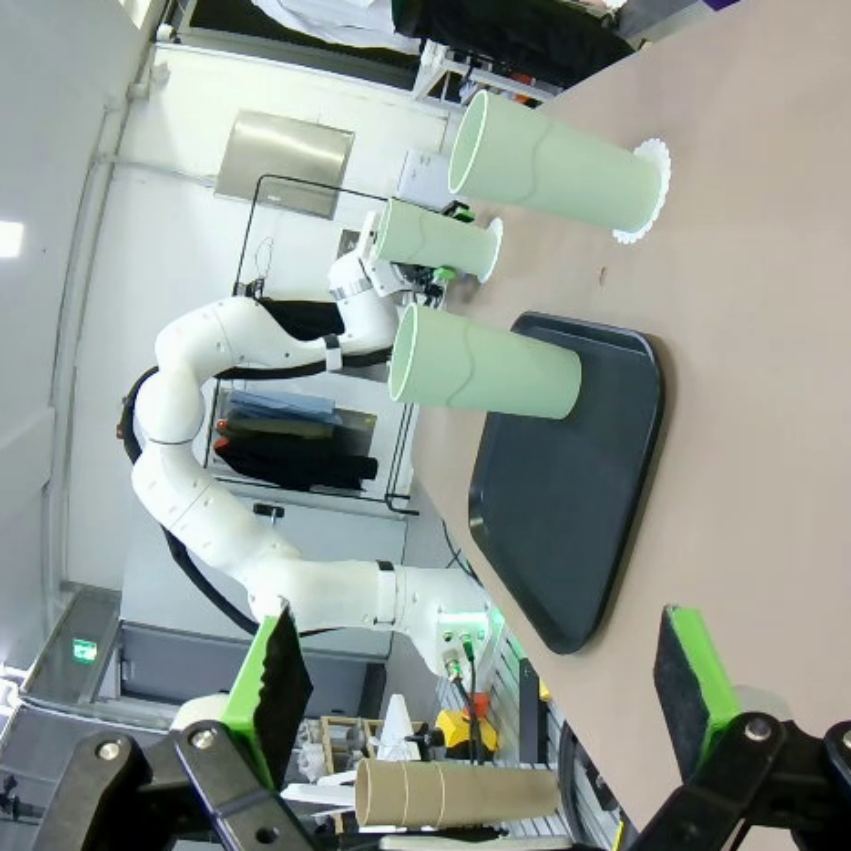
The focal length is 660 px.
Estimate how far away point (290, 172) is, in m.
3.89
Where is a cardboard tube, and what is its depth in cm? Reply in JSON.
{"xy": [396, 793], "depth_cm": 69.3}
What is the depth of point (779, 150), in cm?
35.8
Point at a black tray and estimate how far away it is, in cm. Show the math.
Pixel: (554, 496)
Edges: (523, 608), (599, 325)
Apparent span = √((599 − 523)² + (608 − 325)²) = 293 px
Real span ≈ 26.4 cm
Depth = focal length × real span ÷ apparent span = 660 × 26.4 ÷ 293 = 59.5 cm
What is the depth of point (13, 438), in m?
2.99
